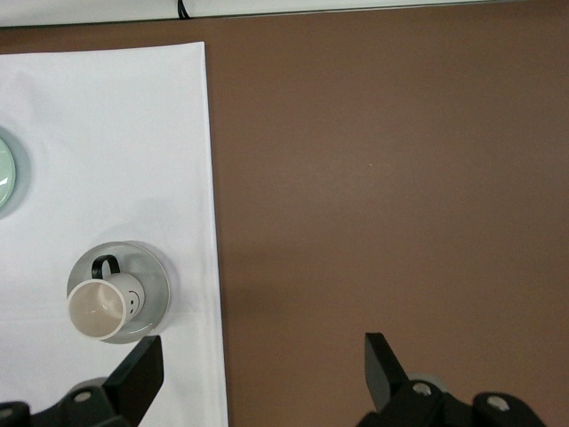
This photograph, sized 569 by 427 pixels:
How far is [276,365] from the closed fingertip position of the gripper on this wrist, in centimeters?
50.9

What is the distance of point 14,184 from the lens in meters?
0.626

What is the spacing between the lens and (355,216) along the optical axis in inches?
24.36

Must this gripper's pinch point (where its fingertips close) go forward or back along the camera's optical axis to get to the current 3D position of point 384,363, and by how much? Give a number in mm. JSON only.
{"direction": "back", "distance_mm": 43}

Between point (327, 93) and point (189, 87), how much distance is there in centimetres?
25.0

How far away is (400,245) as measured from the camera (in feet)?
2.026

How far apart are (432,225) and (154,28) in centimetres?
61.8

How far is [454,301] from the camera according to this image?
61.6cm

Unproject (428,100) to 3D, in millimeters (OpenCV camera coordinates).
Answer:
(255, -206, 613)

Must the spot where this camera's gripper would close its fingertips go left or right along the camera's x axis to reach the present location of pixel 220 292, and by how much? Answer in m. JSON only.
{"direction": "left", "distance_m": 0.109}

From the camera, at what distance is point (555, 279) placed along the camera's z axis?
612mm

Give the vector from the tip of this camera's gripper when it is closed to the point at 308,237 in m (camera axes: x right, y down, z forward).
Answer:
(0.049, -0.020, 0.457)

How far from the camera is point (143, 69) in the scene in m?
0.623

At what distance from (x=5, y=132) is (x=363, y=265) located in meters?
0.701

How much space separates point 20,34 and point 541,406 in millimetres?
1164

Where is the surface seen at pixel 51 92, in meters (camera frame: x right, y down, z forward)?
(-0.434, -0.225, 0.627)

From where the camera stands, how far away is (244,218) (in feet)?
2.045

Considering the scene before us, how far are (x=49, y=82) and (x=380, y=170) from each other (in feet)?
2.060

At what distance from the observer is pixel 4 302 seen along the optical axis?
2.084 feet

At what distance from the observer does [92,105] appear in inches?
24.65

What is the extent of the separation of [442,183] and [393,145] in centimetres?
11.1

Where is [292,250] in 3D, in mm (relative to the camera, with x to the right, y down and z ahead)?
(11, 64, 622)
